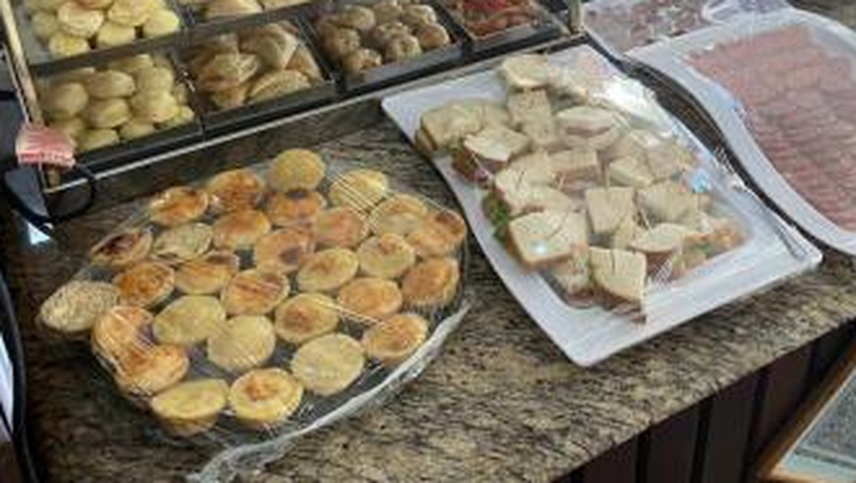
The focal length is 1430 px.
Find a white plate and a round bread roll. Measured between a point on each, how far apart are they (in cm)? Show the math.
White plate: pixel (662, 302), depth ≈ 131.3 cm
Round bread roll: pixel (76, 307), depth ≈ 123.7 cm
Gap across the image ≈ 51.0 cm
Depth gap = 131.3 - 123.7 = 7.6 cm
Distance = √(gap across the image² + depth gap²) = √(51.0² + 7.6²) = 51.6 cm
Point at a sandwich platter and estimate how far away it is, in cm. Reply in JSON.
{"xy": [597, 198], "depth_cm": 139.3}
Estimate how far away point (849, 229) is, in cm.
143.3
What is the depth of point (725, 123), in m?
1.558
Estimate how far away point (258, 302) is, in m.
1.260
